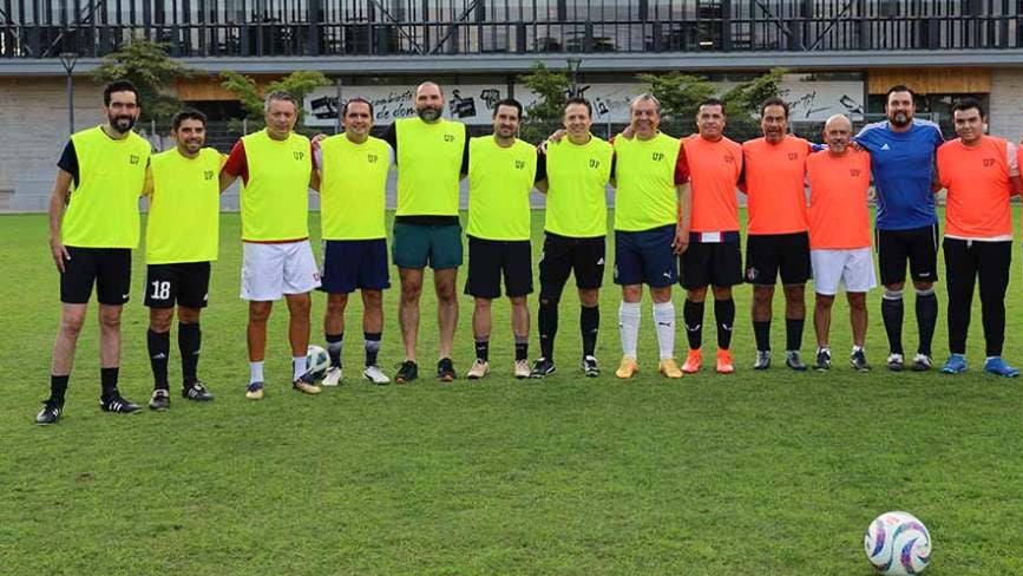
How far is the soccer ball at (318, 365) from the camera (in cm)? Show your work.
Opposite edges: (318, 344), (318, 380)
Physical span: about 26.4 cm
Span in the image = 380 - 344 = 36 px
Focal length: about 1150 px
Depth = focal length * physical span / span in the image = 1150 * 26.4 / 36 = 843.3 cm
